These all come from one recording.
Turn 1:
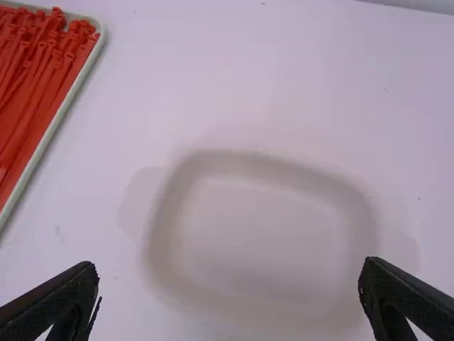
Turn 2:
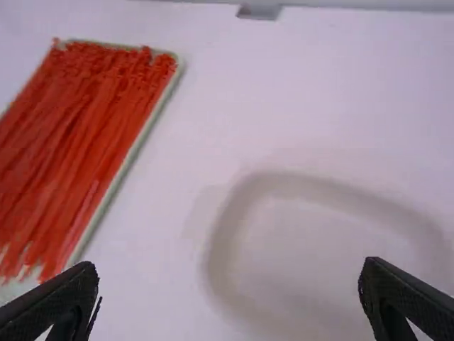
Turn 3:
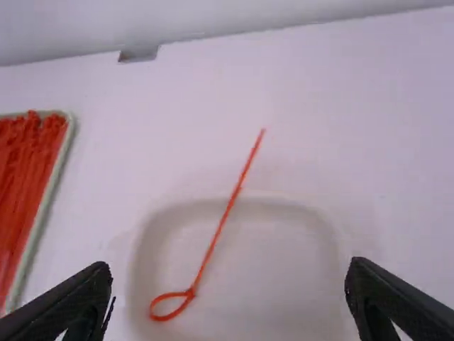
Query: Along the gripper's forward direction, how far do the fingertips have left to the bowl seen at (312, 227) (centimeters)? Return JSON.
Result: {"value_cm": 14.2}
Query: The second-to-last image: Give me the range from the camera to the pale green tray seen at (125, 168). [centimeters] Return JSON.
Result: {"value_cm": 33.7}
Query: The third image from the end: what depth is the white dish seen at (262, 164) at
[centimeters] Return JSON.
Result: {"value_cm": 25.8}
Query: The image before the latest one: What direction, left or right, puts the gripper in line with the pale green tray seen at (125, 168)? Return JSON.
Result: {"value": "left"}
